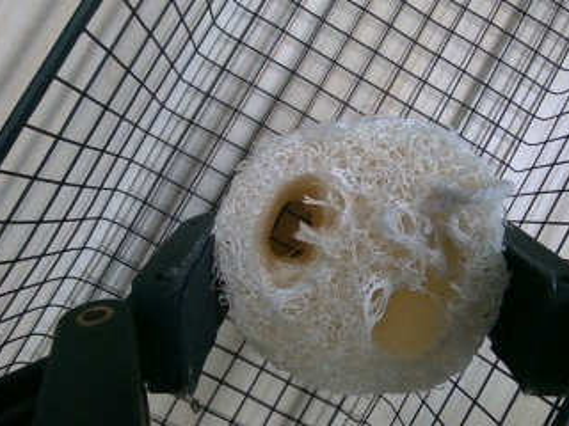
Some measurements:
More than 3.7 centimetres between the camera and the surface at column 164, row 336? yes
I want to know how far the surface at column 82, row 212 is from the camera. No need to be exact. approximately 16 centimetres
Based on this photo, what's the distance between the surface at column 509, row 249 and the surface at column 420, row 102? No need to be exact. approximately 11 centimetres
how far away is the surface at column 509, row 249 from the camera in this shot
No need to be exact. approximately 8 centimetres
